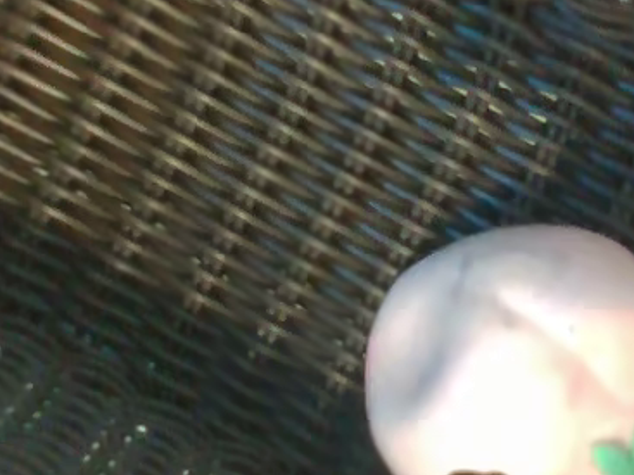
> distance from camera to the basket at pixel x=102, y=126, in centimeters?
26.3cm
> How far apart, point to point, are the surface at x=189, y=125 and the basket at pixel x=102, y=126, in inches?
1.0in
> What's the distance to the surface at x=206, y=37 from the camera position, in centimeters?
25.8cm
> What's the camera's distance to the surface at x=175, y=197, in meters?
0.259m
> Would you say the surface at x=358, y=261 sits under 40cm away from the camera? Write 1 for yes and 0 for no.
1
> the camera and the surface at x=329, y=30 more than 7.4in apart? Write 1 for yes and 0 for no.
1
